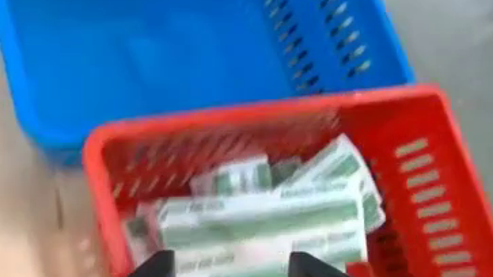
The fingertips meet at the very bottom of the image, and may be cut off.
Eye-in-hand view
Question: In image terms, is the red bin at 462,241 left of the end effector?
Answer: no

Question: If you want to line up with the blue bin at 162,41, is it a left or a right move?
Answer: It's left for the blue bin at 162,41.

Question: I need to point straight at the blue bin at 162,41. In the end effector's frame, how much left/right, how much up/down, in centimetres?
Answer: The gripper should go 2 centimetres to the left and 5 centimetres up.

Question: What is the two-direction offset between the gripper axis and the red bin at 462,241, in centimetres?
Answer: The in-plane displacement from the gripper axis to the red bin at 462,241 amounts to 10 centimetres to the right and 3 centimetres down.

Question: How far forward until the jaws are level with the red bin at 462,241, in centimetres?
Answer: 7 centimetres.

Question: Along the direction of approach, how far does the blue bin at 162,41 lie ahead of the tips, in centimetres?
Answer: Still 12 centimetres.

